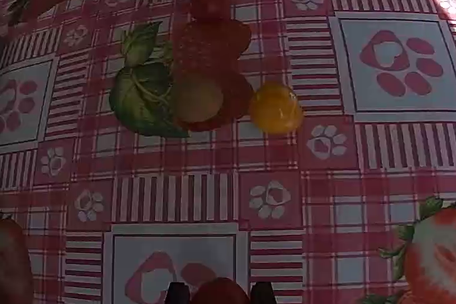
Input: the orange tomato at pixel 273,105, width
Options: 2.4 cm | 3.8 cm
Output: 2.4 cm
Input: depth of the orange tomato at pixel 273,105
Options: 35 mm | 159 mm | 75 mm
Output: 159 mm
